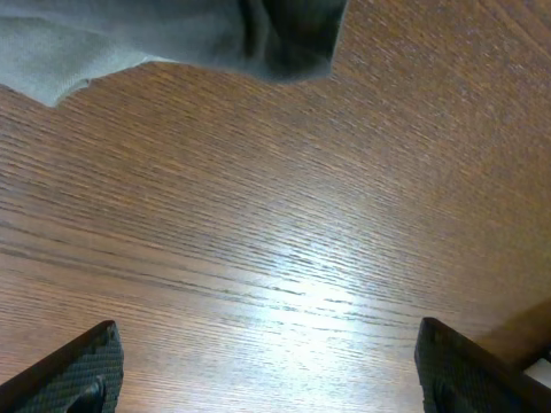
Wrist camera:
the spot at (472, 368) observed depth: 0.070m
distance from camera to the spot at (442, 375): 0.081m
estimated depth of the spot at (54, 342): 0.171m
